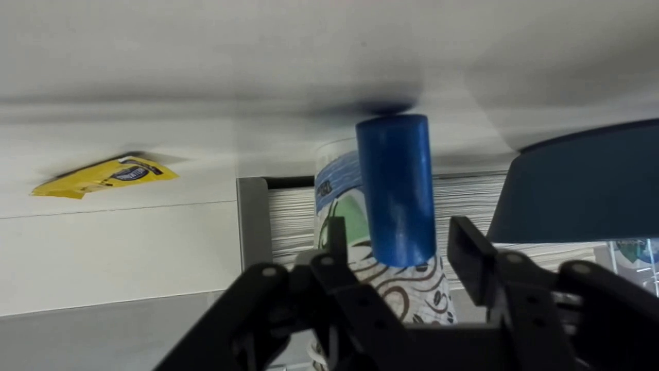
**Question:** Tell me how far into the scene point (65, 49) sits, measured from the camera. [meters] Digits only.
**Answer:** 0.088

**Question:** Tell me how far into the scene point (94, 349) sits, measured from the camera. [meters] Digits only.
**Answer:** 0.395

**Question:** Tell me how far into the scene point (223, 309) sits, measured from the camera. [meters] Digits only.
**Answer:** 0.099

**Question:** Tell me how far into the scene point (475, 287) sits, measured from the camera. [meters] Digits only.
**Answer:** 0.139

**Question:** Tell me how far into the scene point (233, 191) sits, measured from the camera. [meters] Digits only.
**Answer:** 0.362

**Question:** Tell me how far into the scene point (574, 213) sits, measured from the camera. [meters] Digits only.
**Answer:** 0.217

